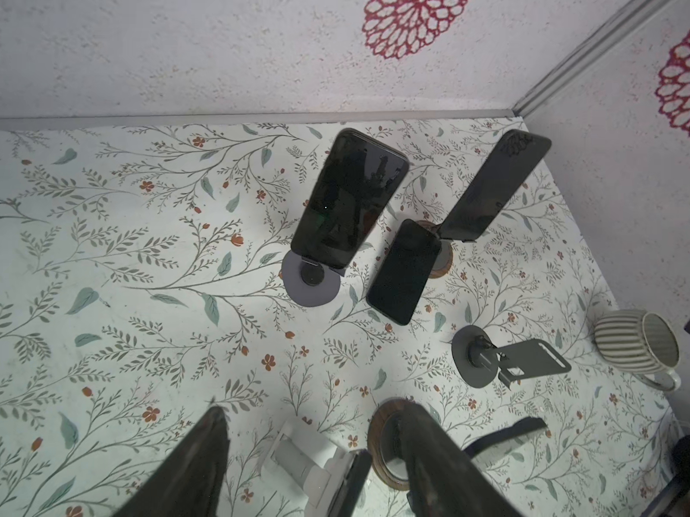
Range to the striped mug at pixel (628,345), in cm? Somewhere near 52.8 centimetres.
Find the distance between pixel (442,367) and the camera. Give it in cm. 43.6 centimetres, roughly.
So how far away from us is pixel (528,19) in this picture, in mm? Around 522 millimetres.
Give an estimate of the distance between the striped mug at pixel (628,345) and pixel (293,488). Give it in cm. Around 57.4 centimetres, point to point.
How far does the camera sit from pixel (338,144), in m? I'd estimate 0.252 metres.
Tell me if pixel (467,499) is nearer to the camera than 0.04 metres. no
